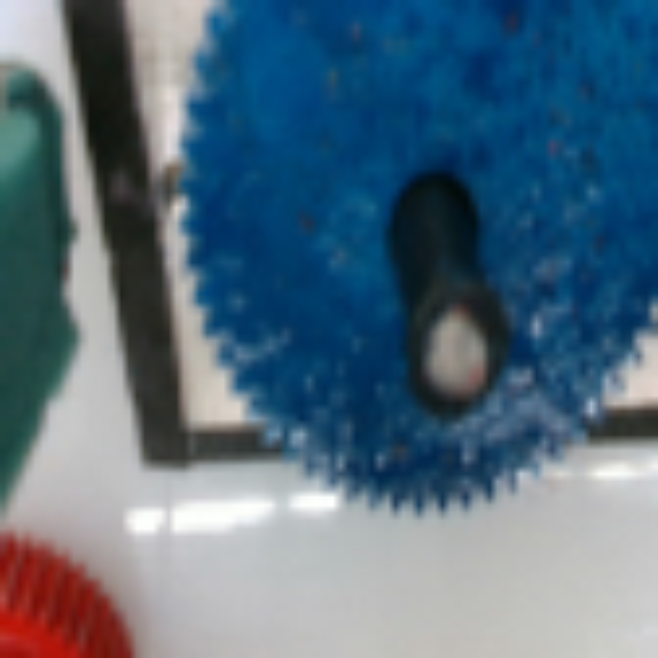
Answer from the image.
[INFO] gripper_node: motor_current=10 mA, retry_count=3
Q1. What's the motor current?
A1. The motor current is 10 mA.

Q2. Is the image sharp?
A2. No, it's blurry

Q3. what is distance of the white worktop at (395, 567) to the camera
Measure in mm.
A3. Approximately 376 millimetres.

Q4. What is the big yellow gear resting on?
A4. The big gear is blue, not yellow

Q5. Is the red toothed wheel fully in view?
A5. No, it's cut off at the bottom-left corner.

